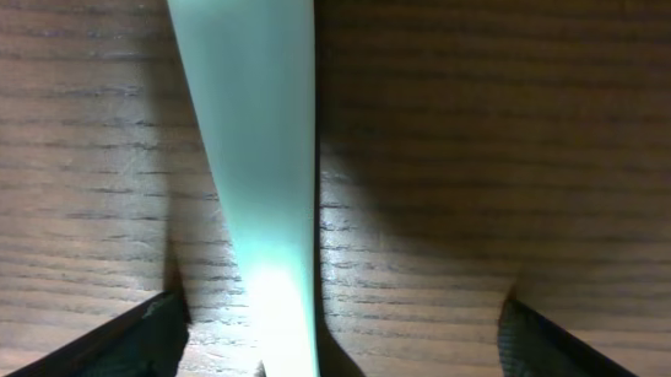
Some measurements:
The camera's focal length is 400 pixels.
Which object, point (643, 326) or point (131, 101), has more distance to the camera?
point (643, 326)
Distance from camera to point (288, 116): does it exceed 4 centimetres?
yes
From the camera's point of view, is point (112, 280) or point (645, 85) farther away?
point (112, 280)
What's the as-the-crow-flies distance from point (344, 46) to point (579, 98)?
4.4 centimetres
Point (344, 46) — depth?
6.9 centimetres
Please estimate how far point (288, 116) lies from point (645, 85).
6.5 centimetres
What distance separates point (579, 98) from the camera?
7.3 centimetres
